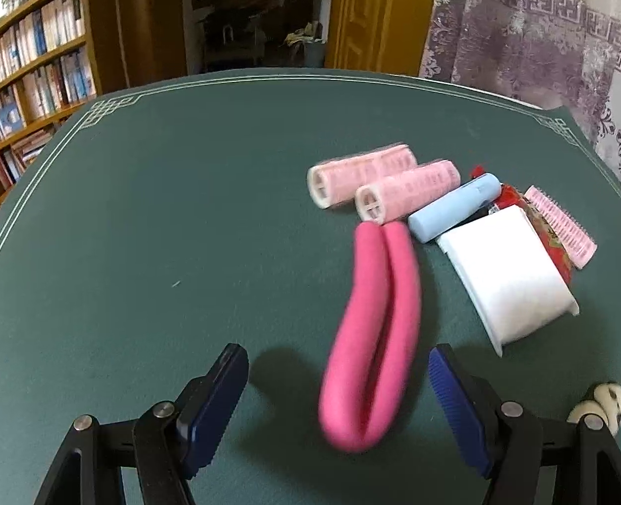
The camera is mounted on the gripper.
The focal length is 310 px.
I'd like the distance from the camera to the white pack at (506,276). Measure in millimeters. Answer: 135 millimeters
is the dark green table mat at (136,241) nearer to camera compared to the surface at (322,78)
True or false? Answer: true
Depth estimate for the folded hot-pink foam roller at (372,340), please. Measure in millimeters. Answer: 121 millimeters
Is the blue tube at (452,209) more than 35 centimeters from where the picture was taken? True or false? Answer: false
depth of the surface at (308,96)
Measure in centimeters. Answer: 29.2 centimeters
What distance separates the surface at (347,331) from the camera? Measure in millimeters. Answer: 124 millimeters
